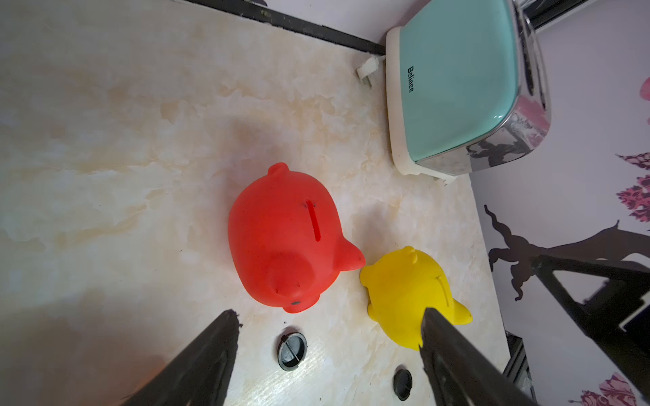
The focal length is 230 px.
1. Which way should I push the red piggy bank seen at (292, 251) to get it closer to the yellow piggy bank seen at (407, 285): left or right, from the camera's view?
Right.
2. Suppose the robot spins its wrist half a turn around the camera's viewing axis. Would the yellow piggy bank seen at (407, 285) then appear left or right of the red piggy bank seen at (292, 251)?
Left.
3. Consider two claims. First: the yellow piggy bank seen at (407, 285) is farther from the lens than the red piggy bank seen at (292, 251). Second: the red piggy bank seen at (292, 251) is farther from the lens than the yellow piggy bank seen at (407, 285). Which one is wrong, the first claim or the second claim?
The second claim.
